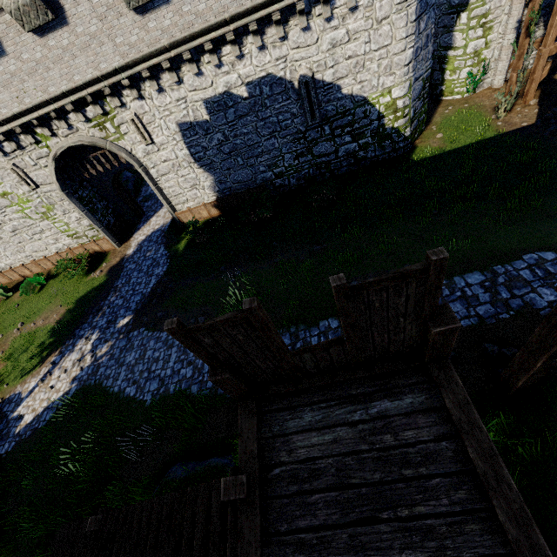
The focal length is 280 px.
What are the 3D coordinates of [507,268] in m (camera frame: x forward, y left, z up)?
(7.15, -5.89, 0.26)

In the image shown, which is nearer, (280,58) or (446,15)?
(280,58)

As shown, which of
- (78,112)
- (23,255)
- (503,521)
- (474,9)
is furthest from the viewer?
(23,255)

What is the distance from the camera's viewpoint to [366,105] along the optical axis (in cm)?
1418

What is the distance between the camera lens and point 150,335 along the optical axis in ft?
42.0

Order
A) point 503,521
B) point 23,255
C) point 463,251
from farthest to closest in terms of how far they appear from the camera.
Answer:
point 23,255, point 463,251, point 503,521

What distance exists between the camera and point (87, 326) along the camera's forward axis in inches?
591

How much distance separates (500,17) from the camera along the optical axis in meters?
15.2

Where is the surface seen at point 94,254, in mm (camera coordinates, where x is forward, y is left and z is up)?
(19594, 12950, 1684)

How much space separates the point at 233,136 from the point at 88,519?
624 inches

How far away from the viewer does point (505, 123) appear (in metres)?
15.2

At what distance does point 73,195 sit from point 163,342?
11694mm

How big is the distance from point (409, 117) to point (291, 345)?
46.1 feet

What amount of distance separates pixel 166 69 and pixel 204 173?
5037 millimetres

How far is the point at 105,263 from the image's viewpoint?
18422 millimetres

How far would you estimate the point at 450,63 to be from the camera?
1709 centimetres

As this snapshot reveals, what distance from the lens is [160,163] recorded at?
50.5ft

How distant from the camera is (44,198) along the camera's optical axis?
644 inches

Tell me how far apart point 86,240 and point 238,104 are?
13552 millimetres

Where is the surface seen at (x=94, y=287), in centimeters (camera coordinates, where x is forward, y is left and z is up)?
(1716, 1134, -56)

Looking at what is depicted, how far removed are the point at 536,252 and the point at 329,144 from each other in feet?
37.4

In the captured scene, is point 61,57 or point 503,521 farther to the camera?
point 61,57
